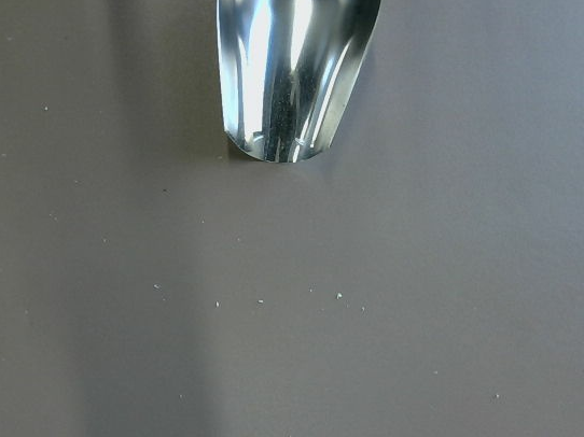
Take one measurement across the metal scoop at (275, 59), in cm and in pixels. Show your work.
Actual size ≈ 8.6 cm
Endpoints: (220, 59), (361, 59)
Size in the image = 361 − 220 = 141 px
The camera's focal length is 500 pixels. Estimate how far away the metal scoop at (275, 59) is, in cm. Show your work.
Depth = focal length × actual size / size in the image = 500 × 8.6 / 141 = 30.5 cm
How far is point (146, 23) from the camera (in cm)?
33.4
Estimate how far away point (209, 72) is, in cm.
33.3
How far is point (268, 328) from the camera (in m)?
0.33
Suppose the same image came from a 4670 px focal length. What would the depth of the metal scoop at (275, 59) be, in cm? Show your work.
Depth = focal length × actual size / size in the image = 4670 × 8.6 / 141 = 284.8 cm
